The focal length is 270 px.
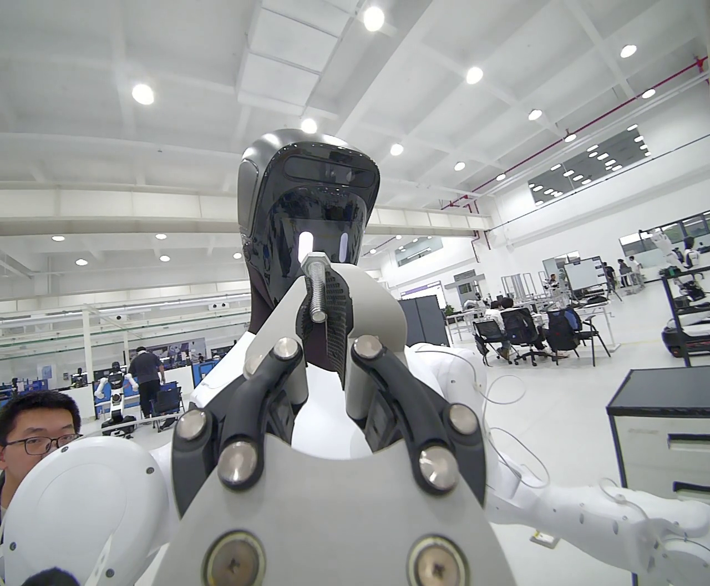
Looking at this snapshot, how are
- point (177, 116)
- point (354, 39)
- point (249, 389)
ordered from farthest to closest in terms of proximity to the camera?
point (177, 116) > point (354, 39) > point (249, 389)

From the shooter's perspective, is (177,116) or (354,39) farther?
(177,116)

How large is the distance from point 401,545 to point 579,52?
6.289 m

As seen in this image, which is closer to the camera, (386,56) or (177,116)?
(386,56)

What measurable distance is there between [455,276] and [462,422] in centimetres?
748.2

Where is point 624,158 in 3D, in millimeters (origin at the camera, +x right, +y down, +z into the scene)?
(6125, -2671, 5176)

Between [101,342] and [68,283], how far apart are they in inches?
60.99

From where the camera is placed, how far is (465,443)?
0.211ft

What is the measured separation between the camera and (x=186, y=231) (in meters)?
4.834

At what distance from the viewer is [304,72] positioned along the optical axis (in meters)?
3.431

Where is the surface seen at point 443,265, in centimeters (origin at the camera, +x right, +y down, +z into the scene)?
(266.8, -44.9, 706.1)

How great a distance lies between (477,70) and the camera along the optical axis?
12.326ft

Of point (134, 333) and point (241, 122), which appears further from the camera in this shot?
point (134, 333)

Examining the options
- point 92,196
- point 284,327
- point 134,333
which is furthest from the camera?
point 134,333

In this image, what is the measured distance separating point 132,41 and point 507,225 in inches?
318.98

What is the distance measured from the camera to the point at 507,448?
221.9 cm

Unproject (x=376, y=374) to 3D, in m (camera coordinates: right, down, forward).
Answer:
(0.010, 0.029, 0.082)

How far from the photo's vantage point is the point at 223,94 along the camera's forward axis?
11.648 feet

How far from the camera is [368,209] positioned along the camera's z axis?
1.134 ft

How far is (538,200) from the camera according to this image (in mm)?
6567

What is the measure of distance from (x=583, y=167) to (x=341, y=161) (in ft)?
27.468

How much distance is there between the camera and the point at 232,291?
21.763 ft

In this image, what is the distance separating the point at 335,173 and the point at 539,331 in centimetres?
469.2
